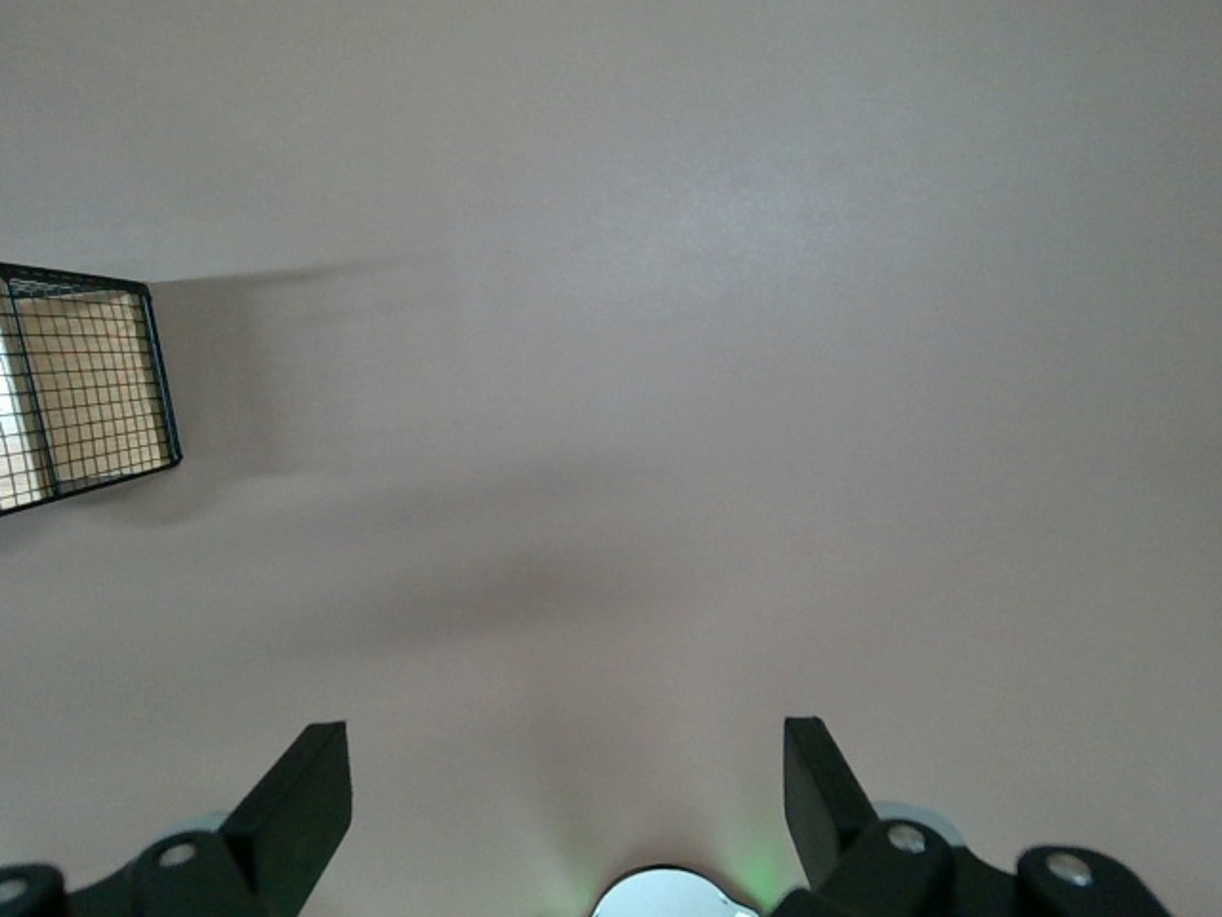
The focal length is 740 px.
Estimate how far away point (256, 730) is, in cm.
69.3
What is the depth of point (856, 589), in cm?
66.1
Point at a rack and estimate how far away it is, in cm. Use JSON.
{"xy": [77, 392], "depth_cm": 57.5}
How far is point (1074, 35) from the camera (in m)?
0.581
